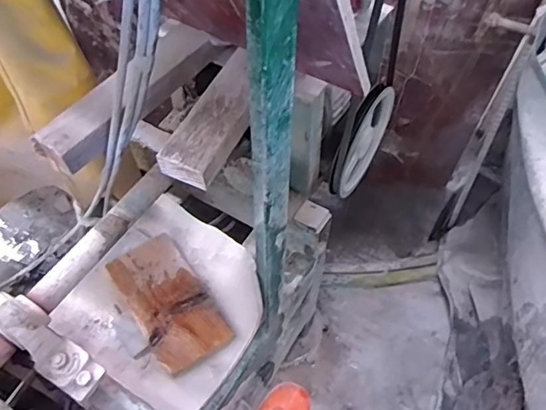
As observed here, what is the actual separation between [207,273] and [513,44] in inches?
30.74

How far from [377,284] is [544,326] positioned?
0.505 metres

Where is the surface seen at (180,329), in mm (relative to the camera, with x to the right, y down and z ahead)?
(-148, 198, 796)

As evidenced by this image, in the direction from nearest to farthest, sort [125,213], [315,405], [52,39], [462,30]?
[52,39], [125,213], [462,30], [315,405]

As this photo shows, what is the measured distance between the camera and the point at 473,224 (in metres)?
1.307

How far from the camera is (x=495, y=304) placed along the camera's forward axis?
1166 millimetres

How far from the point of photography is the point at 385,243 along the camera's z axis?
54.27 inches

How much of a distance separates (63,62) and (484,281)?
40.38 inches

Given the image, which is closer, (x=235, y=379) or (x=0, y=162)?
(x=235, y=379)

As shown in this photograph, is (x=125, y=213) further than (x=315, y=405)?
No

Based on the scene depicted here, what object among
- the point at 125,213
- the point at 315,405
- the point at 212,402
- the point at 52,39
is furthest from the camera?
the point at 315,405

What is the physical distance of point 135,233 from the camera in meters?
0.917

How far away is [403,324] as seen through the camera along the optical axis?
124.2cm

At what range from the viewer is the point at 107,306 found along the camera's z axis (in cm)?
84.4

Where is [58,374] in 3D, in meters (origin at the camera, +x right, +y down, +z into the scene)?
(-0.262, 0.207, 0.610)

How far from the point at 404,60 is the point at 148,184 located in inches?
26.04

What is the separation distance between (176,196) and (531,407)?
760 millimetres

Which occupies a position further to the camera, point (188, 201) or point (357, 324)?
point (357, 324)

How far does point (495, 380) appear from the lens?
1039 millimetres

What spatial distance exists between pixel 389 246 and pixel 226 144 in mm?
856

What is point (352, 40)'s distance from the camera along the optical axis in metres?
0.490

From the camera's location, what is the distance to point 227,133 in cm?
62.3

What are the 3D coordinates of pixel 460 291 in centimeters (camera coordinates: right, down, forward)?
(45.9, 21.3, 123.7)
